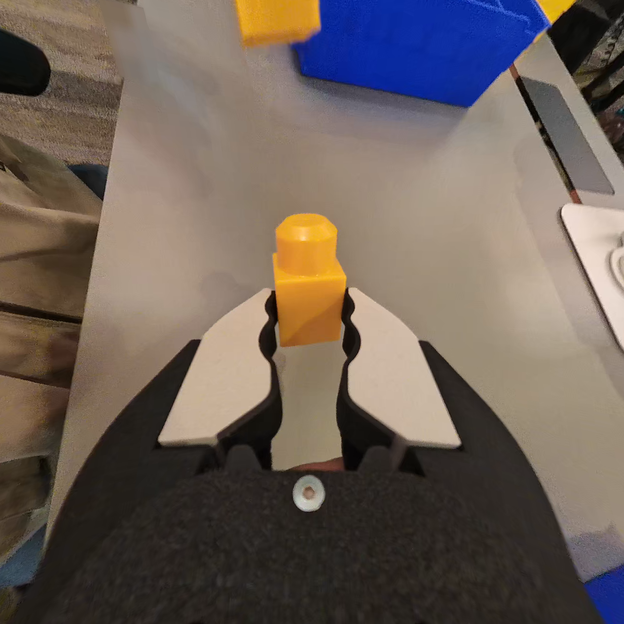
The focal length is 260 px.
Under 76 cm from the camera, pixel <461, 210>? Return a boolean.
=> true
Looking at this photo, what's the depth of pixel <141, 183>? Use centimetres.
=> ~22.6 cm
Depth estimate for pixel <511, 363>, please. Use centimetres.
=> ~26.2 cm
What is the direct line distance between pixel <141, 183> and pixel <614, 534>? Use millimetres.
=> ~511 mm
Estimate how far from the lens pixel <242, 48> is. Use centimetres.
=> ~31.4 cm
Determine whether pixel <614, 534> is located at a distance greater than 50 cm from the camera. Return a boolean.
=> false
